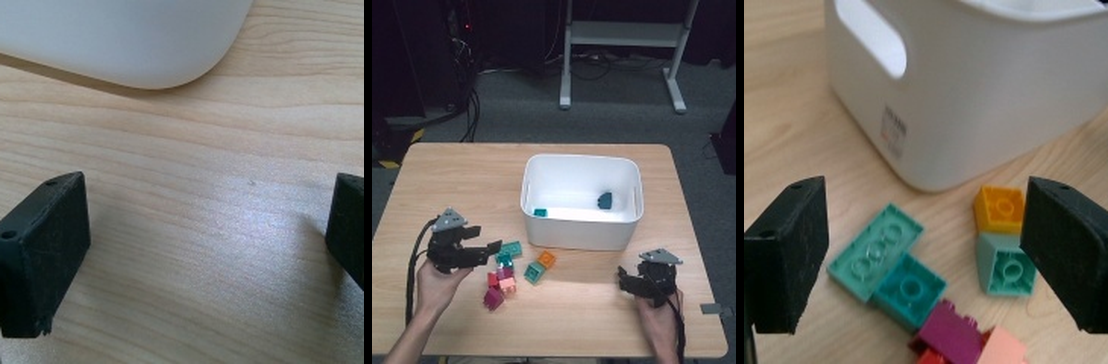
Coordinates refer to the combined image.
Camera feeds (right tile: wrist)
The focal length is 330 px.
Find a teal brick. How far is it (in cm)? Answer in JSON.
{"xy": [911, 290], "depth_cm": 19.5}
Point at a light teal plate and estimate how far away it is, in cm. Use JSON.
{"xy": [876, 251], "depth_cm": 21.5}
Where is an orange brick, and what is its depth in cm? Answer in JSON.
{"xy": [999, 208], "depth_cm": 24.3}
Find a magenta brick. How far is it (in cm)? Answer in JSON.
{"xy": [952, 334], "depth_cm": 17.1}
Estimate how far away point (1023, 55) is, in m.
0.15
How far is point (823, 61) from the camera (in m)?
0.33
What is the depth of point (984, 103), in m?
0.17
